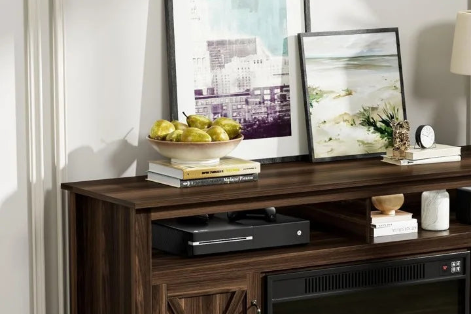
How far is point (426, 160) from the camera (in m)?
6.93
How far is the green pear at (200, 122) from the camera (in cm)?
641.1
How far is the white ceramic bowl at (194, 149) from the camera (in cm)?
624.9
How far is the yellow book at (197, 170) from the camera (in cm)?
623.8
